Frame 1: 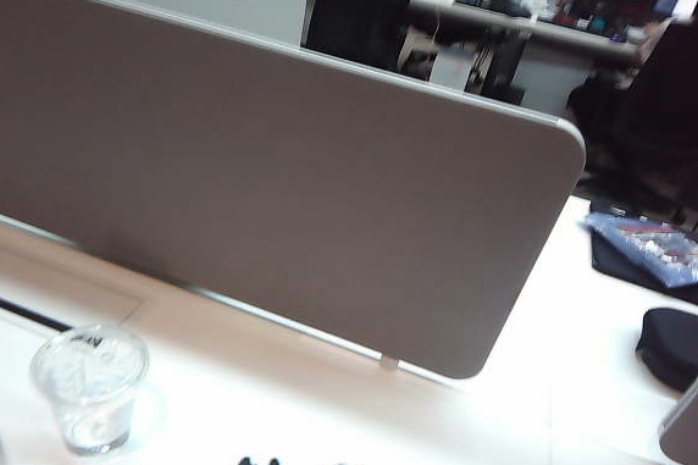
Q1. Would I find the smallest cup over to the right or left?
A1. Left

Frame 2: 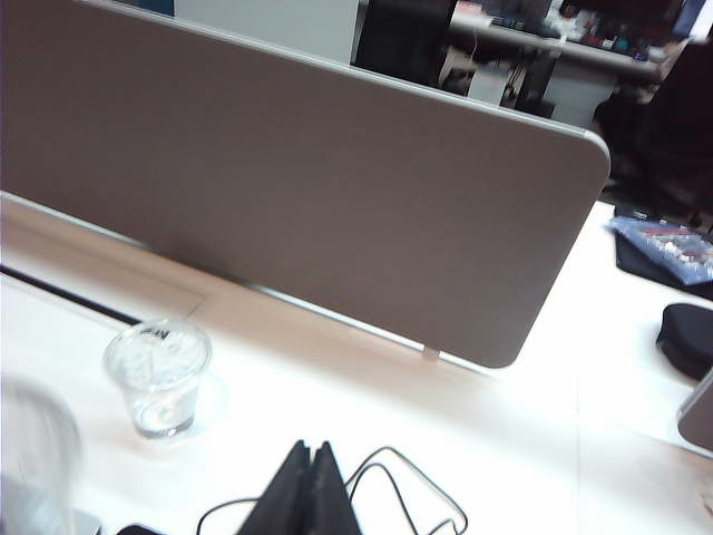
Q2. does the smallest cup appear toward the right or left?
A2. Left

